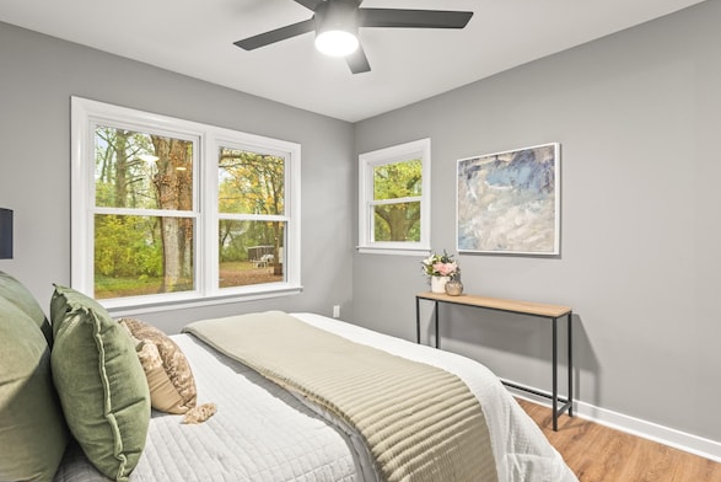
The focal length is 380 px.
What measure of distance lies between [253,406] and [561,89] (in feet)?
9.39

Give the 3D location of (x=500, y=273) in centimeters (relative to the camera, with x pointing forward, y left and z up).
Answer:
(310, -113, -26)

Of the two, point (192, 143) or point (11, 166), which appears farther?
point (192, 143)

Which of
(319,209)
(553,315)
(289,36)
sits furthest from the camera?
(319,209)

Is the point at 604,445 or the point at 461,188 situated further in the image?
the point at 461,188

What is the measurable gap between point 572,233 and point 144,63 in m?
3.42

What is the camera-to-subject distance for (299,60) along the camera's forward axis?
2889mm

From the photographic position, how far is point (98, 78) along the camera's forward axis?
272 centimetres

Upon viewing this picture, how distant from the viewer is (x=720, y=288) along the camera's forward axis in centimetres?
217

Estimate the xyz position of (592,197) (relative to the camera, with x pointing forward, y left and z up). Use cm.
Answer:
(264, -158, 30)

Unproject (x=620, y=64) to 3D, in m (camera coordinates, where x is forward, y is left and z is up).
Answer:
(2.52, -1.68, 1.14)

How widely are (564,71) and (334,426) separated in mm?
2819

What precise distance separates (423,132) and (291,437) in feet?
10.2

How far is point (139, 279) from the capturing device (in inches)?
119

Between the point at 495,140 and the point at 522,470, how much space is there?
2.38m

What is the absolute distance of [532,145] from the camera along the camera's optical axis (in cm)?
293

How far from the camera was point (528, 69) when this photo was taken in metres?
2.95

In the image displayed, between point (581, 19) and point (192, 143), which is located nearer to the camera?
point (581, 19)

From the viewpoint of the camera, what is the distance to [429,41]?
8.55ft

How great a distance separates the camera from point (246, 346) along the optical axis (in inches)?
76.4

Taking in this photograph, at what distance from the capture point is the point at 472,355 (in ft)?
10.8

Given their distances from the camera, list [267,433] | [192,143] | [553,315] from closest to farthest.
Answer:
1. [267,433]
2. [553,315]
3. [192,143]

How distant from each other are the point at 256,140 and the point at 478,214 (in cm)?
212
